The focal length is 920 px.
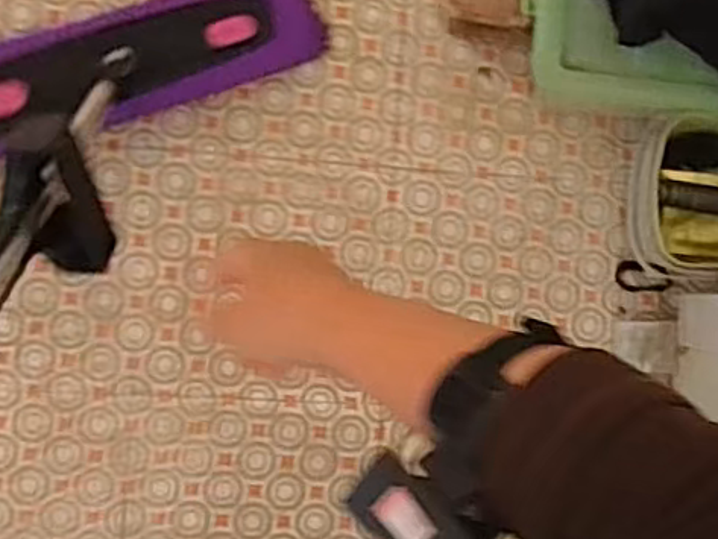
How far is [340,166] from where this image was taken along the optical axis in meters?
1.228

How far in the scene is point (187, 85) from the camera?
120.8 cm

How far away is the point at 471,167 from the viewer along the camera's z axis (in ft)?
4.017

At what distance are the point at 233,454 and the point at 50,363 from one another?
0.253 metres

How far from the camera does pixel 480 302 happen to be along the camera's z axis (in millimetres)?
1218

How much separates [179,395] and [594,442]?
1001mm

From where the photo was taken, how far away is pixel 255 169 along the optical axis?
123.8cm

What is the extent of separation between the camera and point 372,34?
122.9 centimetres

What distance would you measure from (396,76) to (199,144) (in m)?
0.267

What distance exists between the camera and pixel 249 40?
1202mm

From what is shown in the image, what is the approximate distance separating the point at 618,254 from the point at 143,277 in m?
0.618

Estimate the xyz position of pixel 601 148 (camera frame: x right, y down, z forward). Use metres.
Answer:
(0.330, -0.165, 1.206)

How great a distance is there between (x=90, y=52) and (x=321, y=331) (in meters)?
0.807

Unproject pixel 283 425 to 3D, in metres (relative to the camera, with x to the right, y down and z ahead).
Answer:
(-0.091, 0.203, 1.228)

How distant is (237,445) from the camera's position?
1234 millimetres

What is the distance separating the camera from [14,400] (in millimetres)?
1250

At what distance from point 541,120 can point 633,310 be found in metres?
0.286

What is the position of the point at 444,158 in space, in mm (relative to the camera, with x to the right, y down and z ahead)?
(118, -147, 1222)
